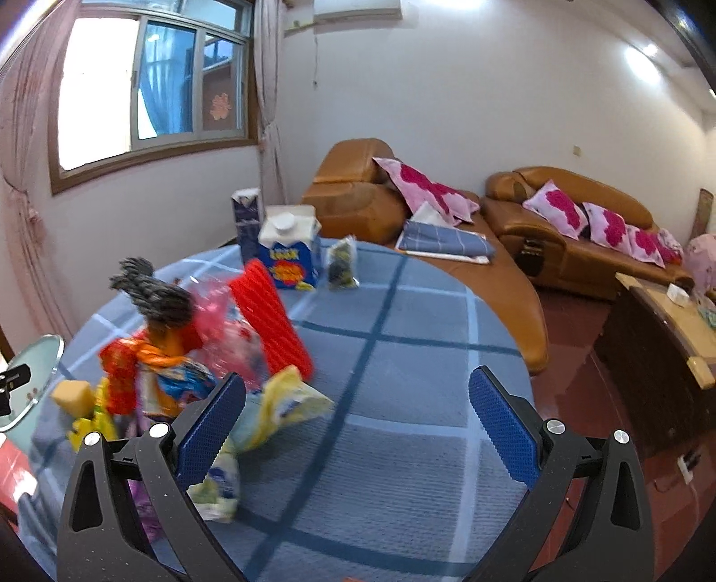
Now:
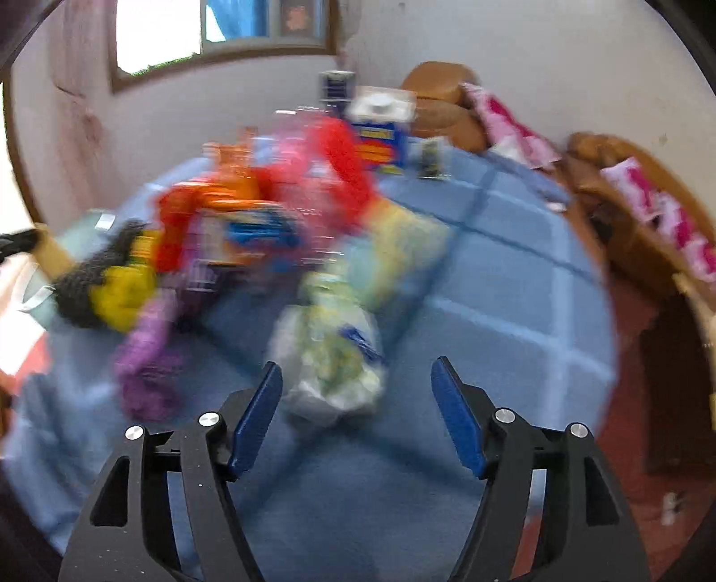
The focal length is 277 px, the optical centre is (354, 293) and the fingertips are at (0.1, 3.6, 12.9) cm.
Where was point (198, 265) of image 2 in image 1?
[143, 415]
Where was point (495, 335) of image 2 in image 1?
[409, 439]
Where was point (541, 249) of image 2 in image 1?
[452, 338]
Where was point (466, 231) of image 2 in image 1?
[378, 340]
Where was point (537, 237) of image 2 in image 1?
[449, 325]
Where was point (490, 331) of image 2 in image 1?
[403, 436]
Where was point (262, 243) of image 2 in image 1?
[189, 399]
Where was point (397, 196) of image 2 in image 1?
[308, 317]
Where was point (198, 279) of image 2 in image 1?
[146, 426]
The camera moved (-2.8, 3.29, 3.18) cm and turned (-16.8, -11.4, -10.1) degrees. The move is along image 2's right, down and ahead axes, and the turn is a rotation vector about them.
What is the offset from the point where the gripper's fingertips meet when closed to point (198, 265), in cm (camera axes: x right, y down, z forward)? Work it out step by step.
Match in image 1: (143, 415)
Lens distortion: too large to triangulate
Estimated depth ~ 14.9 cm
Right of the camera ~ -9.5 cm
Down from the camera ~ -1.7 cm
From the fingertips = (right, down, depth) - fingertips = (-9.5, -1.7, 14.9) - (0.1, 3.6, 12.9) = (-9.6, -5.3, 2.0) cm
Between the fingers? no
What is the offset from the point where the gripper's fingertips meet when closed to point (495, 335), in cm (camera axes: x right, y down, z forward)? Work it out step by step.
Match in image 1: (409, 439)
Lens distortion: too large to triangulate
Estimated depth ~ 15.5 cm
Right of the camera ~ 8.8 cm
Down from the camera ~ 2.6 cm
From the fingertips = (right, down, depth) - fingertips = (8.8, 2.6, 15.5) - (0.1, 3.6, 12.9) = (8.7, -1.0, 2.6) cm
Between the fingers? no
